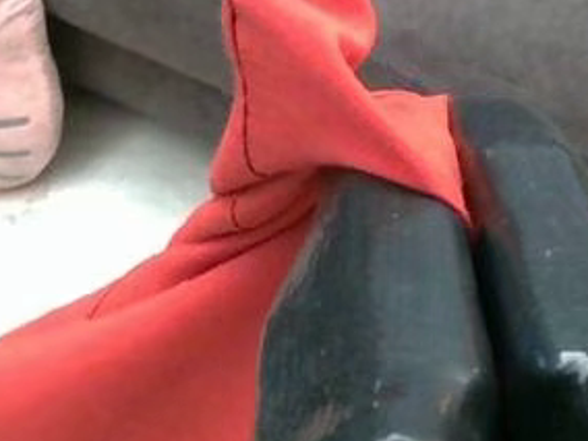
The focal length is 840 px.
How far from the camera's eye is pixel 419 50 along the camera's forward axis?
2.507 ft

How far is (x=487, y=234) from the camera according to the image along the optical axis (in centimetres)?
6.4

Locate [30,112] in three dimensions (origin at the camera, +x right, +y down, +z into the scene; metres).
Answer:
(-0.319, -0.131, 1.037)

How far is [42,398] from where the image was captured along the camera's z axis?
0.366 ft

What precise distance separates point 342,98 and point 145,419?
0.175ft

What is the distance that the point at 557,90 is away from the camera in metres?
0.717

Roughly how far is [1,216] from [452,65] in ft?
2.164

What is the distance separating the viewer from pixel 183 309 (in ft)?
0.327

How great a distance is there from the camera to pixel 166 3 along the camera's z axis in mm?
887

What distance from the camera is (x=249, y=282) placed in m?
0.096

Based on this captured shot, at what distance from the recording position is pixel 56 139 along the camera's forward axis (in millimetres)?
1098

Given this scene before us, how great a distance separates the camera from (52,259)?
3.561 feet

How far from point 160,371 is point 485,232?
0.168 feet

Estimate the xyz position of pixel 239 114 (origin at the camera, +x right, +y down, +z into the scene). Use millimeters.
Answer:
(-5, -10, 82)

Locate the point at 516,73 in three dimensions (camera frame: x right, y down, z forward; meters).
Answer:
(0.198, -0.131, 0.731)

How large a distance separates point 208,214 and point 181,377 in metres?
0.020

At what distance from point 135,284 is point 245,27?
0.046m
